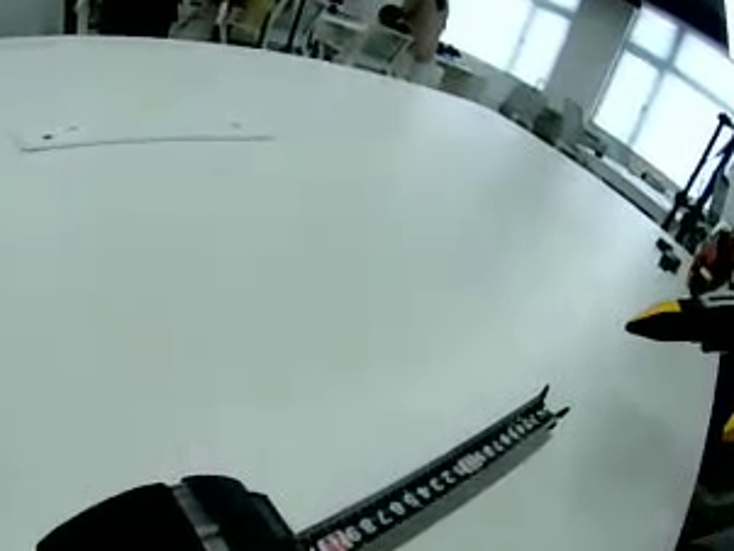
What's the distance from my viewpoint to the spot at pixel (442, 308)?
Its depth is about 16.0 inches.
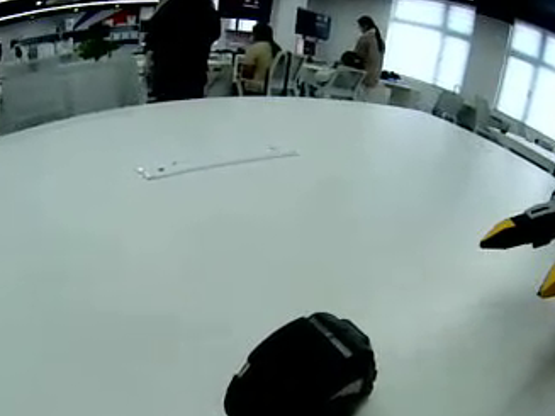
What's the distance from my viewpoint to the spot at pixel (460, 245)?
Its depth is about 18.5 inches.
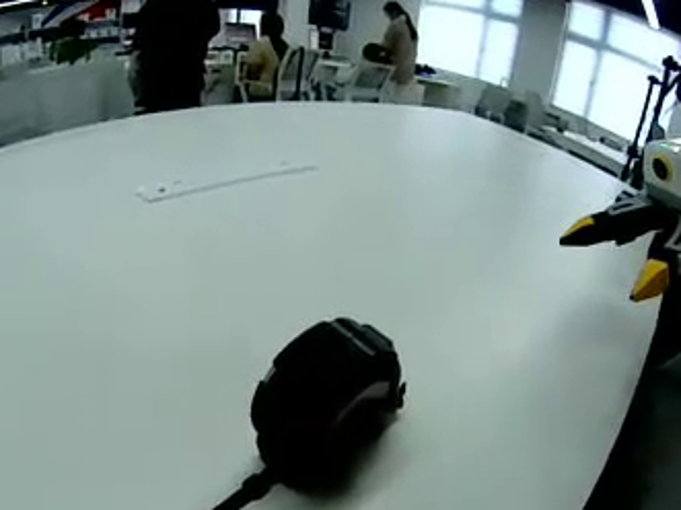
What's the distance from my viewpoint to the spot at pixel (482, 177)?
Its depth is about 35.5 inches.
